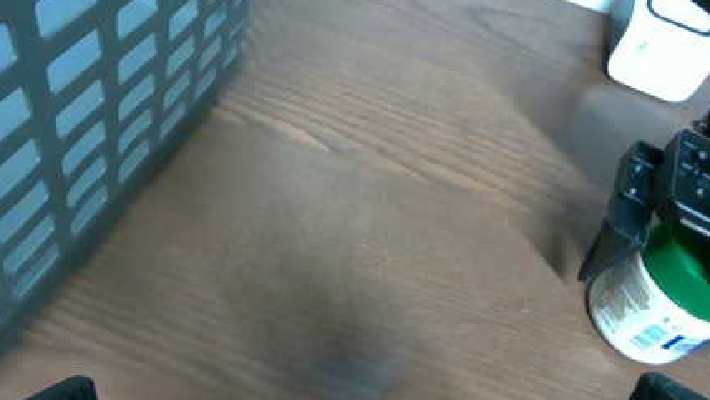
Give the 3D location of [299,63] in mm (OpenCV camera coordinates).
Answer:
(-44, -108, 430)

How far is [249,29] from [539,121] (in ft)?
0.832

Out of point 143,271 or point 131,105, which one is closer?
point 131,105

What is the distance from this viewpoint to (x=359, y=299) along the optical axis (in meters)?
0.313

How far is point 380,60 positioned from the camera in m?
0.457

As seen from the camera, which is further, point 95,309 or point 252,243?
point 252,243

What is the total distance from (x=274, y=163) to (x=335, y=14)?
0.189 meters

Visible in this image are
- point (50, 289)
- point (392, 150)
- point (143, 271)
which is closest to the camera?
point (50, 289)

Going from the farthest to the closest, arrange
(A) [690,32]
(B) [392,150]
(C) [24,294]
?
(A) [690,32], (B) [392,150], (C) [24,294]

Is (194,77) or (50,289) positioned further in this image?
(194,77)

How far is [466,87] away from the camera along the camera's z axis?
46.1 cm

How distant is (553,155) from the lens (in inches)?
17.00

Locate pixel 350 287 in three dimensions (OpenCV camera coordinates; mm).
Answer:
(-2, 52, 317)

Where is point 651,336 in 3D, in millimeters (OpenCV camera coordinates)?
(168, 77, 299)

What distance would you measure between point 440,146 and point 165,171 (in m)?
0.197

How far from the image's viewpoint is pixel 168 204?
32.4cm

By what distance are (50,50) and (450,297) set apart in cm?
24.5

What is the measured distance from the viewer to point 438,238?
35.4 cm

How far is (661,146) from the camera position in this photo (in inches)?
18.62

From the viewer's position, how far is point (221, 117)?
1.238ft

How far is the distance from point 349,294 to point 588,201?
0.695 feet

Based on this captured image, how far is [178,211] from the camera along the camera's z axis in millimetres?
323

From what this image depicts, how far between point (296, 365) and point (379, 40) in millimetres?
303
